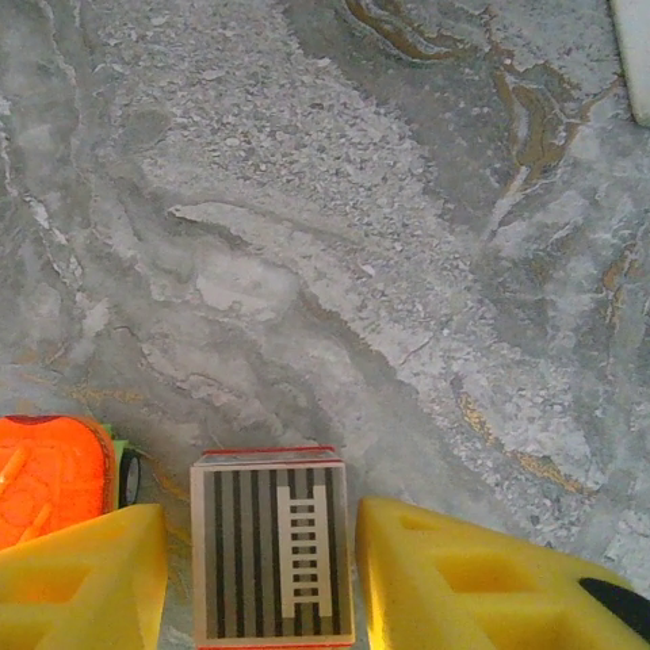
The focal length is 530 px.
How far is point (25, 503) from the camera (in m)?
0.089
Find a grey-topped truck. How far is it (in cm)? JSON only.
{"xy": [271, 562], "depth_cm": 8.5}
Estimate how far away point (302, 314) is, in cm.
12.9
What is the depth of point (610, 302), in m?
0.126
